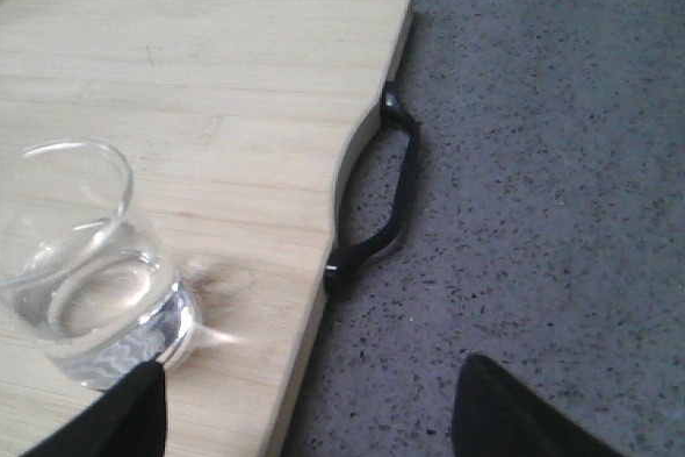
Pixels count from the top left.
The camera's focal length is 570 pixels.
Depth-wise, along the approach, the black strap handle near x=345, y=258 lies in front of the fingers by 8.5 centimetres.
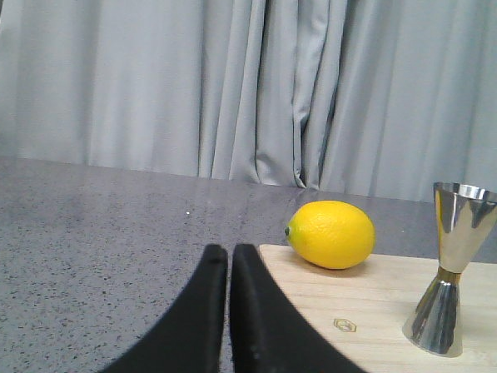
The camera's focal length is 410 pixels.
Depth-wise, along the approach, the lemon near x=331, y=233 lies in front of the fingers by 22.8 centimetres.
